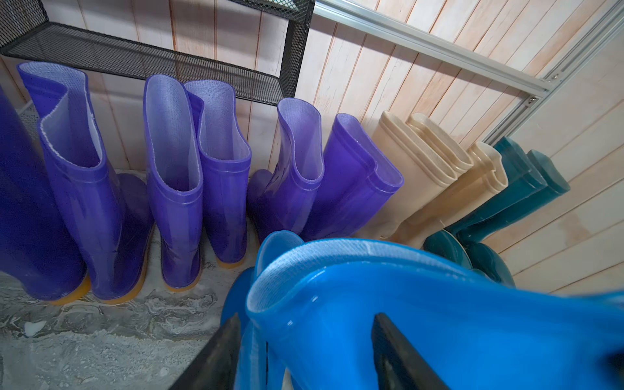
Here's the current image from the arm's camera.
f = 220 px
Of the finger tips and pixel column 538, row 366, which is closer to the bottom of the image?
Pixel column 538, row 366 is nearer the bottom of the image than the finger tips.
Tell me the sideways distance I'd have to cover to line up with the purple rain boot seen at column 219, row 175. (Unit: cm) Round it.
Just about 9 centimetres left.
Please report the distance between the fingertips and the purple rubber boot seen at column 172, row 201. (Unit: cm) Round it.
It's 15 centimetres.
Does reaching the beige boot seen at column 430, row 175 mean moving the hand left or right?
For the beige boot seen at column 430, row 175, it's right.
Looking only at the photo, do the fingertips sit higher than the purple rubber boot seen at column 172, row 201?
No.
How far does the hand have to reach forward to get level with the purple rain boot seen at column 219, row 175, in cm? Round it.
14 centimetres more.
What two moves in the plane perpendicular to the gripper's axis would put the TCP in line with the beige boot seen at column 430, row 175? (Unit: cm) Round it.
Go 19 centimetres right and 3 centimetres down.
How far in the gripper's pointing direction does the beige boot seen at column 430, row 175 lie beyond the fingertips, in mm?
Estimated 245 millimetres.
